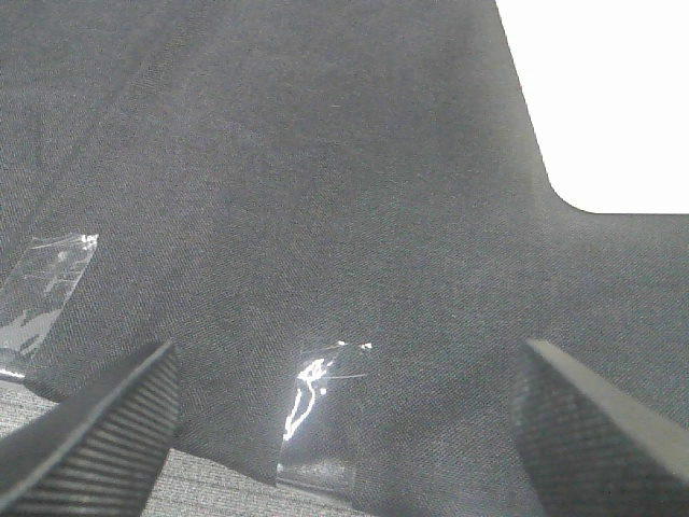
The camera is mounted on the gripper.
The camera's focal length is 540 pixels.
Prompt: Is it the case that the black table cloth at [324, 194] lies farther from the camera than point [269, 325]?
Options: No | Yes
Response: Yes

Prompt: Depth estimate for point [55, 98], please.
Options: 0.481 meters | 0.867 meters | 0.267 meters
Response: 0.481 meters

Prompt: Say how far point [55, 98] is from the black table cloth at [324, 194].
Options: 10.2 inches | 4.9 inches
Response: 10.2 inches

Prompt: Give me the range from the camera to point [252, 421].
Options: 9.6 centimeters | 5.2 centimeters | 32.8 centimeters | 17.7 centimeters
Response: 32.8 centimeters

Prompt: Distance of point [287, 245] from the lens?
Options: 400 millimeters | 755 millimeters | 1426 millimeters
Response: 400 millimeters

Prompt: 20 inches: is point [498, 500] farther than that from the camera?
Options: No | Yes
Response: No

